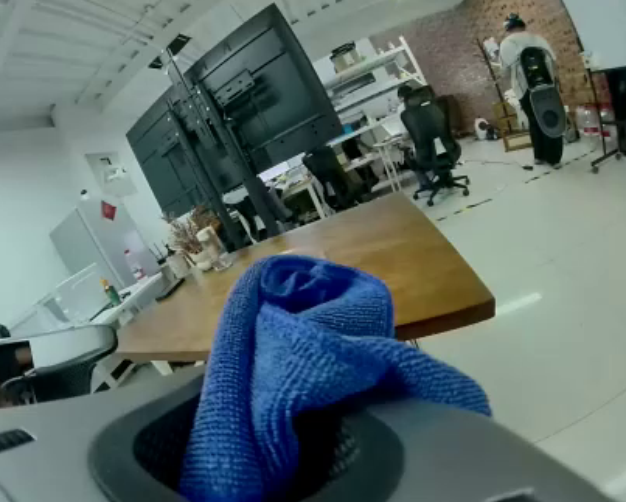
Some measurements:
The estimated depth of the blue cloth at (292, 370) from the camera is 0.08 m.
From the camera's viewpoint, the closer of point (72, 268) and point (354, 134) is point (72, 268).
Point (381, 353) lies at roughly 0.08 m from the camera.
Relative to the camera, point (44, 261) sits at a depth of 1.11 m.
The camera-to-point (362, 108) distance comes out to 3.52 m.
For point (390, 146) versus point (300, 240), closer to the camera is point (300, 240).
